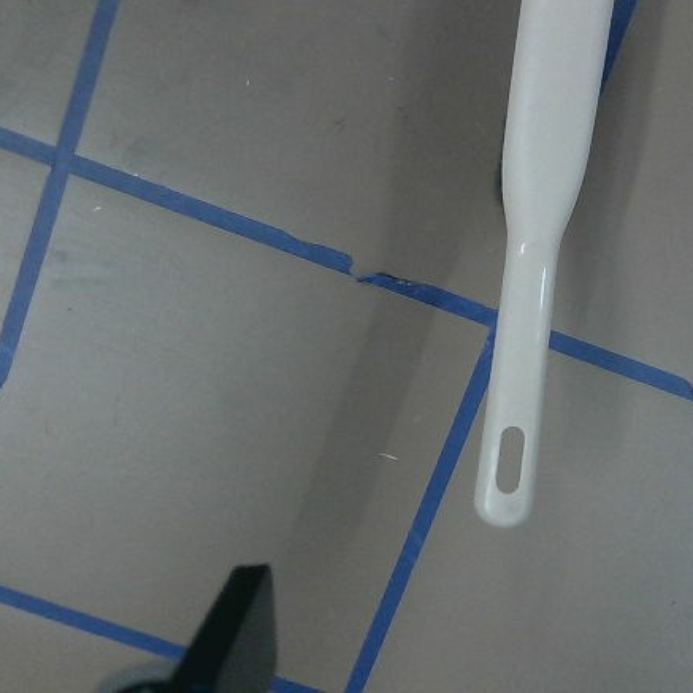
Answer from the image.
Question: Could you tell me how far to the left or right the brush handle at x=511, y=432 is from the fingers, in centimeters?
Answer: Just about 1.8 centimeters to the right.

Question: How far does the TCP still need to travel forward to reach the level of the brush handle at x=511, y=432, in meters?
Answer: Around 0.151 meters to go.

